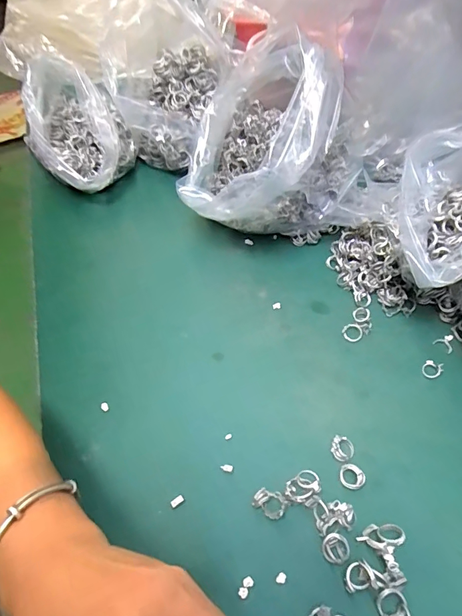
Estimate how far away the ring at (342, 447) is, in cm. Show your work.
Edge pixels: (342, 436), (342, 463)
True size ≈ 2.5 cm
Size in the image = 463 − 436 = 27 px
Focal length ≈ 400 px
Distance from the camera = focal length × true size / size in the image = 400 × 2.5 / 27 = 37.0 cm
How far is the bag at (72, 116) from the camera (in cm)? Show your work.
Edge pixels: (30, 62), (111, 185)
True size ≈ 19.7 cm
Size in the image = √((111 − 30)² + (185 − 62)²) = 147 px
Distance from the camera = focal length × true size / size in the image = 400 × 19.7 / 147 = 53.6 cm
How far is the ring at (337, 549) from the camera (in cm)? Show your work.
Edge pixels: (336, 532), (336, 565)
True size ≈ 2.6 cm
Size in the image = 565 − 532 = 33 px
Distance from the camera = focal length × true size / size in the image = 400 × 2.6 / 33 = 31.5 cm
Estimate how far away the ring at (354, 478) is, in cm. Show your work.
Edge pixels: (352, 463), (352, 490)
True size ≈ 2.4 cm
Size in the image = 490 − 463 = 27 px
Distance from the camera = focal length × true size / size in the image = 400 × 2.4 / 27 = 35.6 cm
